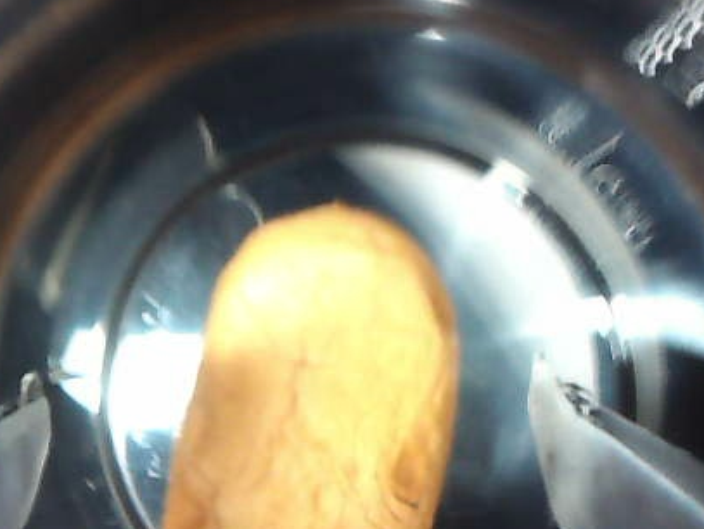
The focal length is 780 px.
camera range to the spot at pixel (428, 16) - 18 centimeters
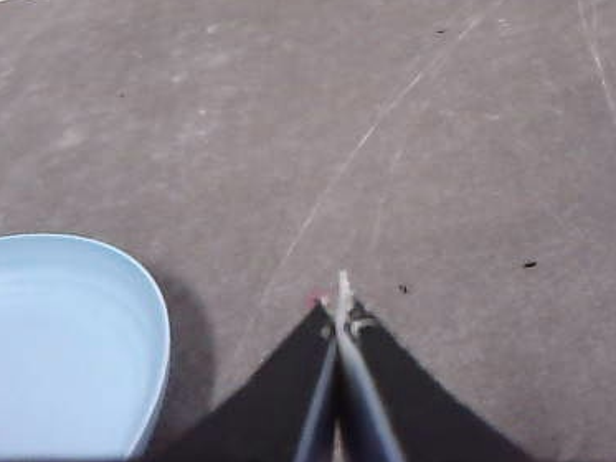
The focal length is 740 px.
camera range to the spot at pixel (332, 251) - 34 centimeters
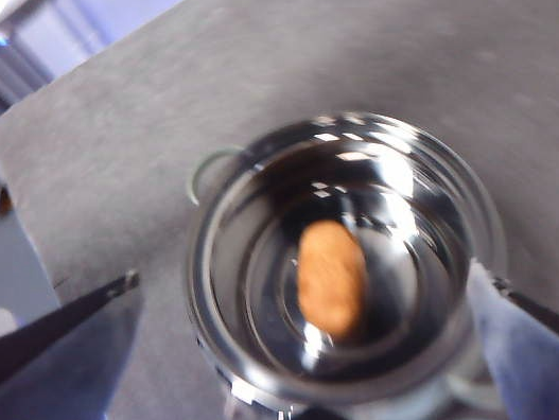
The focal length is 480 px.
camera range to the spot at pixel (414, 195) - 41 centimeters
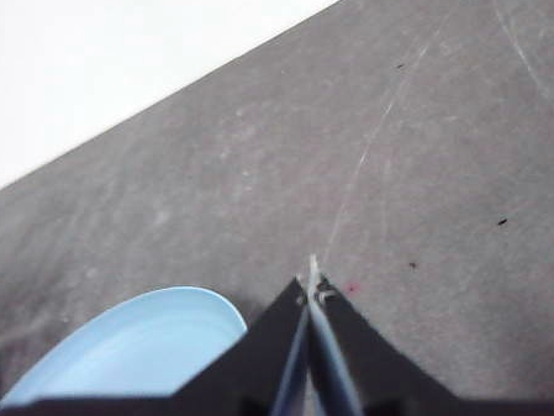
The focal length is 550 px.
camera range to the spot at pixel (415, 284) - 29 centimeters
